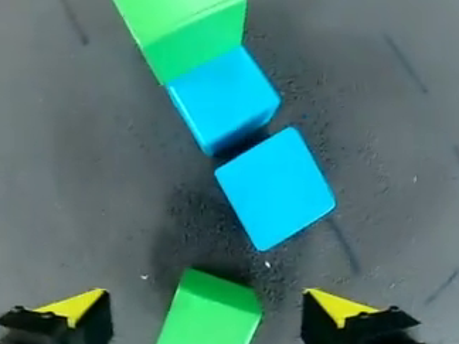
Would a coin placed midway between the blue cube seen at (275, 187) and the green cube seen at (182, 6) be on the left of the green cube seen at (182, 6) in the photo? no
To narrow the gap between the blue cube seen at (275, 187) and the green cube seen at (182, 6) by nudging only the green cube seen at (182, 6), which side of the green cube seen at (182, 6) do you touch, left or right, in the camera's view? left
